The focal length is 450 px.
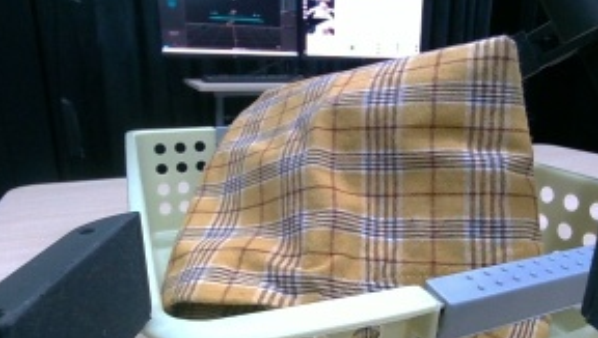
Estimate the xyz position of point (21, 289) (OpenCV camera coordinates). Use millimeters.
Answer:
(-36, 16, 60)

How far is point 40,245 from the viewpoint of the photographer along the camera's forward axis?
0.378 m

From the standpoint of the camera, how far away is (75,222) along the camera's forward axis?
16.93 inches

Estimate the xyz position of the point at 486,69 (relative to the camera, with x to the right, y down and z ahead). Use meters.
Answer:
(0.087, -0.046, 0.205)

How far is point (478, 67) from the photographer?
20.6 cm

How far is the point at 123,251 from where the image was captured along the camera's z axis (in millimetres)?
77

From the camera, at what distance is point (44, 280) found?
2.42 inches

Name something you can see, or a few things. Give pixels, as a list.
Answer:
- cloth (374, 156)

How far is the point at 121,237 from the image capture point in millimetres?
77

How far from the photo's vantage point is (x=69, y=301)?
63 mm

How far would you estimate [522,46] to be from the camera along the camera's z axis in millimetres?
242
